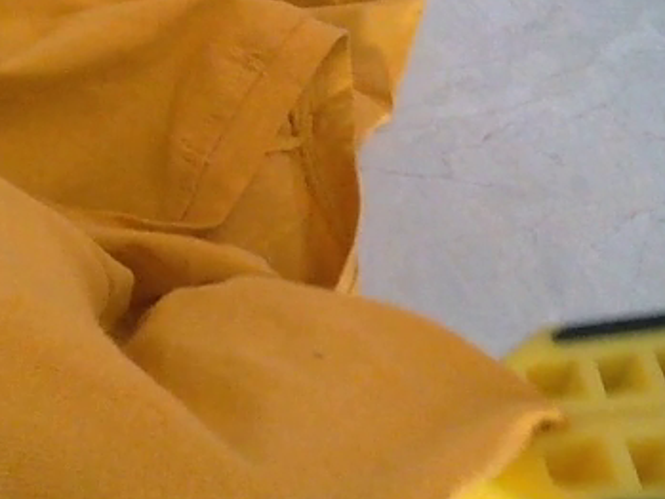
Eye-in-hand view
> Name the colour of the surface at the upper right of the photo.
Pale grey
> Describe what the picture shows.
A crumpled orange-yellow cloth with stitched seams lies on a pale grey surface, with part of a yellow gripper with square recesses at the lower right.
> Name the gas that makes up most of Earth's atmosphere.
Nitrogen
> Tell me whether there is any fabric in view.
Yes, there is a large piece of fabric in view.
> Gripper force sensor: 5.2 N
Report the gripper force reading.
5.2 N
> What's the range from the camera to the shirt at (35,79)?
~21.5cm
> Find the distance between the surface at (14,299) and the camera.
~8.5cm
